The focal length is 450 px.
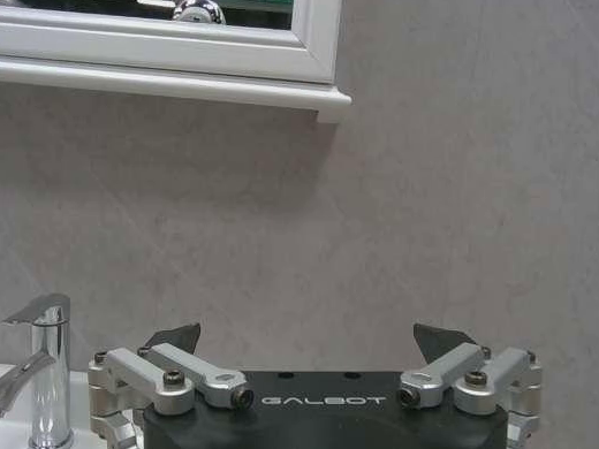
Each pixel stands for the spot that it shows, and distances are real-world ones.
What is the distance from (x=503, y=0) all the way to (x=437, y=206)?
0.862ft

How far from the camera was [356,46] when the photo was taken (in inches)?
21.87

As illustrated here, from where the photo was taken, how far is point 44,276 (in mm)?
581

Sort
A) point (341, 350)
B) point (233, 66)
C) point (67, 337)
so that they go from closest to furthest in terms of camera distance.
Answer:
point (233, 66) < point (67, 337) < point (341, 350)

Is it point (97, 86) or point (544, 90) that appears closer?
point (97, 86)

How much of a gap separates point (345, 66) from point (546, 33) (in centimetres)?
24.9

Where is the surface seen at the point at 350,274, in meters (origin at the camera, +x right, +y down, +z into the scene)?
(0.066, 0.065, 0.581)

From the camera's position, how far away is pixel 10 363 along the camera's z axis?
59.1 cm

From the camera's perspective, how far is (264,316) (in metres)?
0.586

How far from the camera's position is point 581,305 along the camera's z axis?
0.584m

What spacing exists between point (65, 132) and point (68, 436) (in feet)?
1.253

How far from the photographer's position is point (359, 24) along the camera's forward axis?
1.815 ft

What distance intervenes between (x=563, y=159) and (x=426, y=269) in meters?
0.219

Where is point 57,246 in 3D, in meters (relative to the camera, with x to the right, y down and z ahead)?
(-0.320, 0.030, 0.578)

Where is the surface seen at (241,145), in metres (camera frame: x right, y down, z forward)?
(-0.074, -0.100, 0.566)

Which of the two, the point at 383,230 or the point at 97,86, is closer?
the point at 97,86

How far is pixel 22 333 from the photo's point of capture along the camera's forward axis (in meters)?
0.588

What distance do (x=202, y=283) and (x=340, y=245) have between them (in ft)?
0.612

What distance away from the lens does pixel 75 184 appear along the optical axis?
571 mm

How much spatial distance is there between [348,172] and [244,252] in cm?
16.8

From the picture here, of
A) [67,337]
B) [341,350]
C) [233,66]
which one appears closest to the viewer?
[233,66]

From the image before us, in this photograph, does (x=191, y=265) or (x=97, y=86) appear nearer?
(x=97, y=86)

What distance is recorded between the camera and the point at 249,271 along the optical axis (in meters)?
0.580
